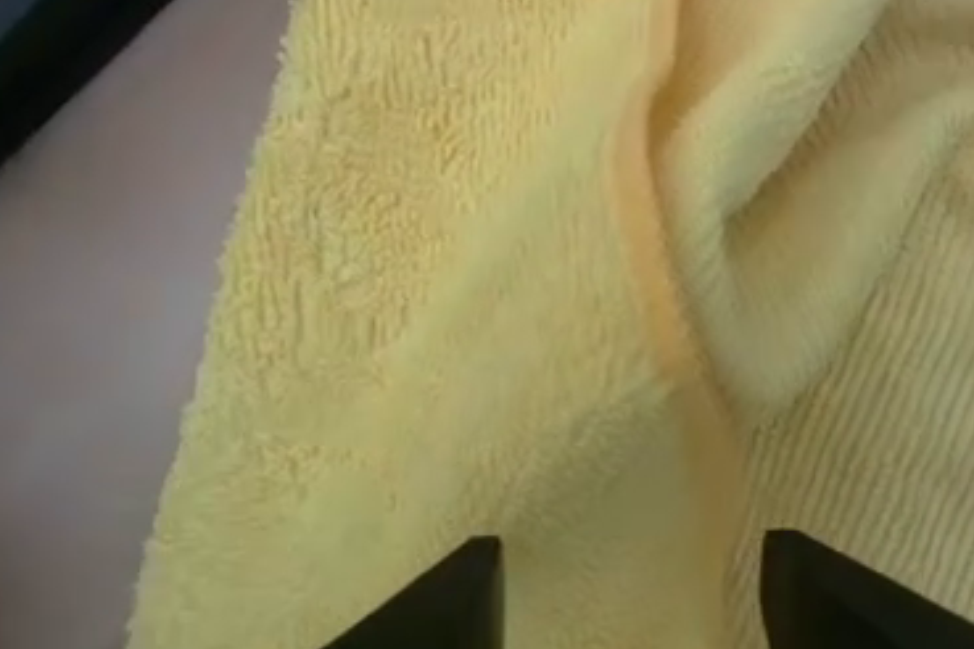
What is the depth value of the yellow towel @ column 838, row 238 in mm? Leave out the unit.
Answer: 125
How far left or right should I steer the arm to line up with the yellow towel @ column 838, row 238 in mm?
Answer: right by 32
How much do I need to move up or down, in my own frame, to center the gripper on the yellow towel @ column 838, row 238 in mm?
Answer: up by 38
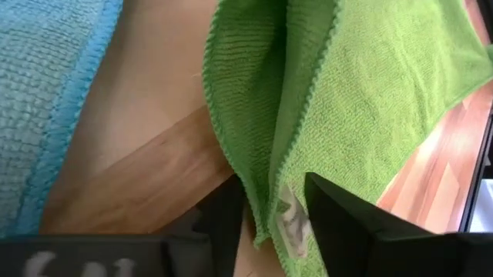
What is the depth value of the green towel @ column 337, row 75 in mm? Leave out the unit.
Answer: 159
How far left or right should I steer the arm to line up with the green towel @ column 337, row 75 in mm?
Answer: right by 47
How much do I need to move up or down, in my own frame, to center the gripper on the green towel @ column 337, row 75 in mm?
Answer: up by 40
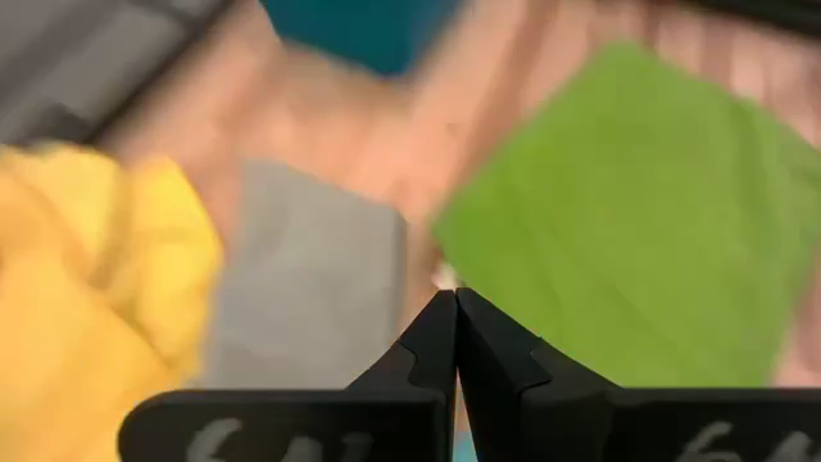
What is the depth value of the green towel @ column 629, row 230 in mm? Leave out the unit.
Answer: 382
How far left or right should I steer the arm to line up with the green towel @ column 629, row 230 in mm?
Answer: right by 187
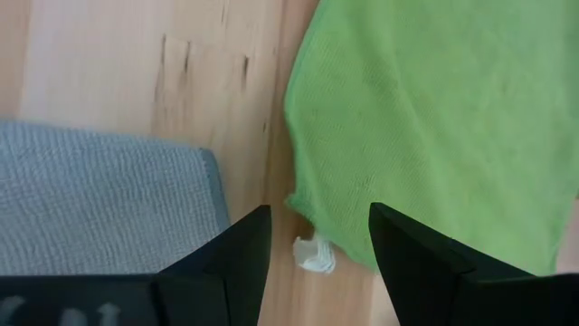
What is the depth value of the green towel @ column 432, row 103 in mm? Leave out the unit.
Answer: 194
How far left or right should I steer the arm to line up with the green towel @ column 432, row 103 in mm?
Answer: right by 83
